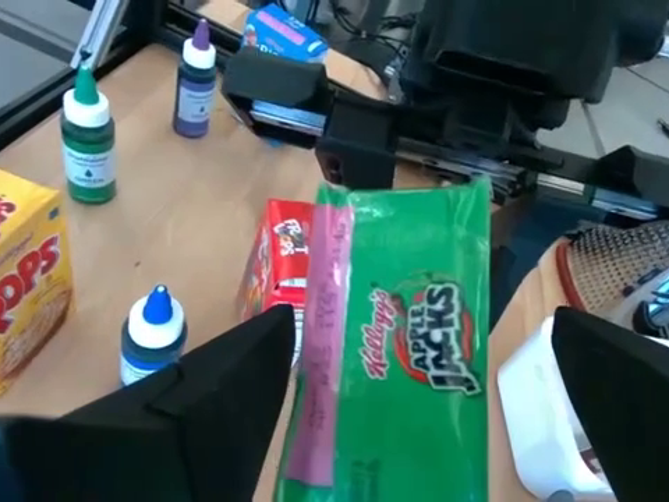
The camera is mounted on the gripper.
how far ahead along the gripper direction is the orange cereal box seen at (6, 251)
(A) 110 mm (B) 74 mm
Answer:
(A)
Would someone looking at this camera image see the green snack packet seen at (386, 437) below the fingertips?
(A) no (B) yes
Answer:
(B)
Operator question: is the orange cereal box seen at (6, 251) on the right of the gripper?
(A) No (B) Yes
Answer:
(A)
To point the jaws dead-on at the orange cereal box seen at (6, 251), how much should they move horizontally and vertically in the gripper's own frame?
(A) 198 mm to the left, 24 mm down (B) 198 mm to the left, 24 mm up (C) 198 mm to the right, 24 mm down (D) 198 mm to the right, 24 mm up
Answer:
(A)
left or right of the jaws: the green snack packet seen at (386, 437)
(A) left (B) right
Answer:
(A)
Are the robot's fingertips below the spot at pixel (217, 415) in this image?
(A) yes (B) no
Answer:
(B)
